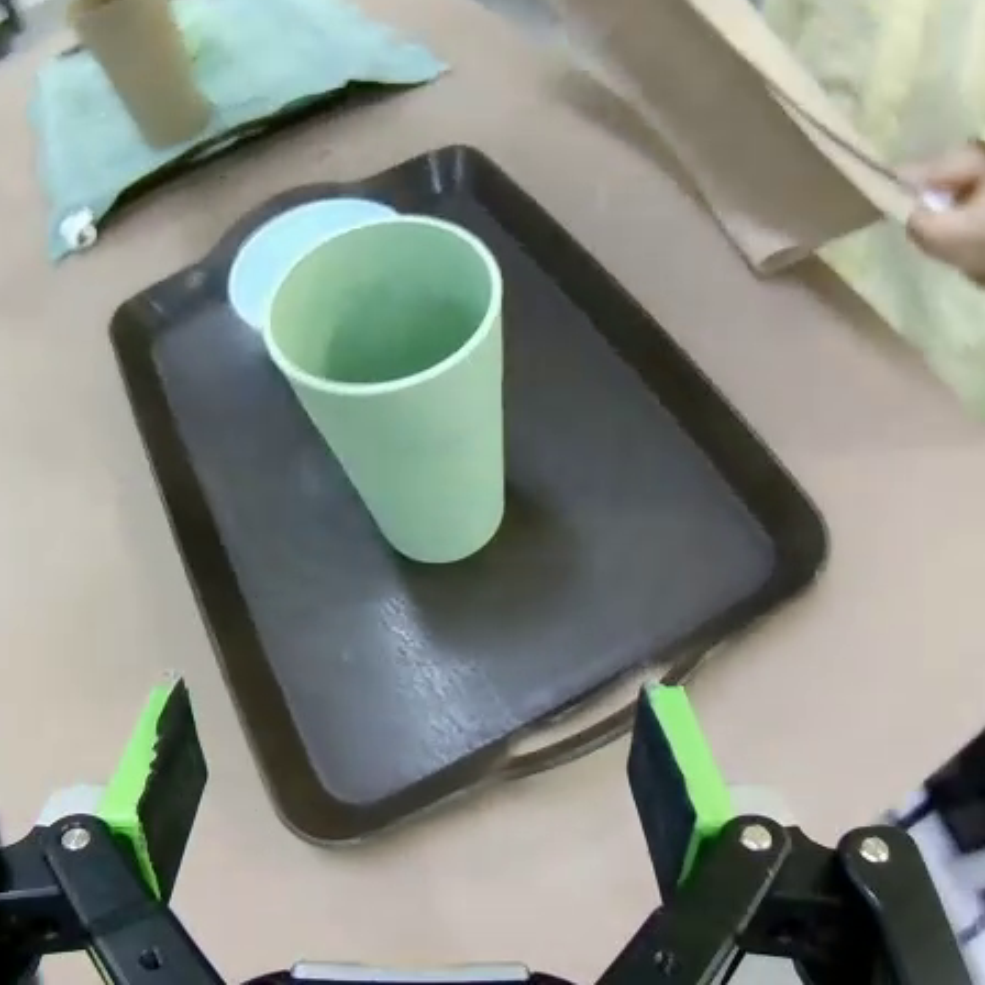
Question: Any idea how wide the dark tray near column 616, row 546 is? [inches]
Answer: about 11.3 inches

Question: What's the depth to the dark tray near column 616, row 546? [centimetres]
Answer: about 38.5 centimetres

